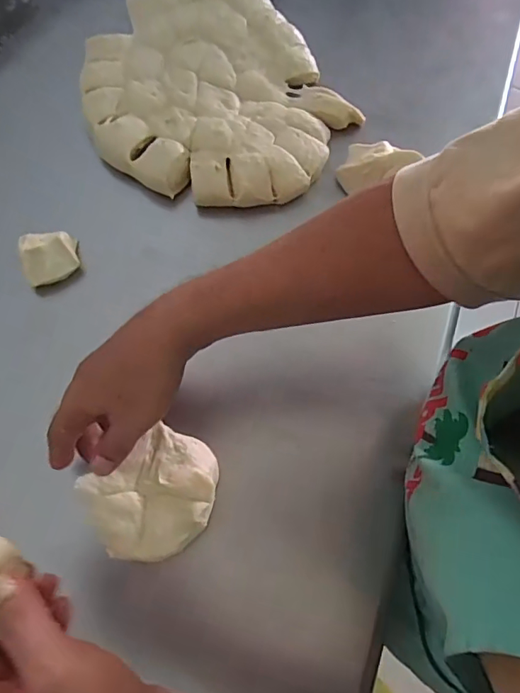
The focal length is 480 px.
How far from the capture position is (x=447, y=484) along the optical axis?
28.5cm

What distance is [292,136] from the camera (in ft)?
1.633

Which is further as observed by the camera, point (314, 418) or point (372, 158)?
point (314, 418)

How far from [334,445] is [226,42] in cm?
47.4

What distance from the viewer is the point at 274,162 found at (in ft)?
1.586

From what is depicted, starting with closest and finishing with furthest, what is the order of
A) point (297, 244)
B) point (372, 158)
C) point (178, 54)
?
1. point (297, 244)
2. point (372, 158)
3. point (178, 54)

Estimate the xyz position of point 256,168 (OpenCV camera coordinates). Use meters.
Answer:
(-0.004, -0.179, 0.479)

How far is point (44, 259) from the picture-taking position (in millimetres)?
458

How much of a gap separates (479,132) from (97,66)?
1.498 feet

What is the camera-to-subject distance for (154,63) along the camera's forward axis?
52.7cm

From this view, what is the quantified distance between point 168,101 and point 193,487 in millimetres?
397

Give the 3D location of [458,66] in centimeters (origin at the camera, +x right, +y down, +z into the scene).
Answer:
(24.6, -34.8, 57.3)

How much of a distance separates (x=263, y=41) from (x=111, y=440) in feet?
1.556

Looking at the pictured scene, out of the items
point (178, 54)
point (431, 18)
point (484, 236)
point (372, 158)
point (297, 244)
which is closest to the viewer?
point (484, 236)

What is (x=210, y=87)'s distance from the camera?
52.0 cm

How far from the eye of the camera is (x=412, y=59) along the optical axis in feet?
1.921

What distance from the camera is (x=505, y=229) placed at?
0.758 ft

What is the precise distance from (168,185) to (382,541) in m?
0.440

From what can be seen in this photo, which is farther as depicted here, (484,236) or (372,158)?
(372,158)

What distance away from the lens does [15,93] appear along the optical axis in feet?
1.708

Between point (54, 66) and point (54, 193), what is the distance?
0.179 m

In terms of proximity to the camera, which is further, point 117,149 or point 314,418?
point 314,418

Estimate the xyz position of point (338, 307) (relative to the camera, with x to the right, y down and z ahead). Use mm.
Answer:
(50, -25, 306)
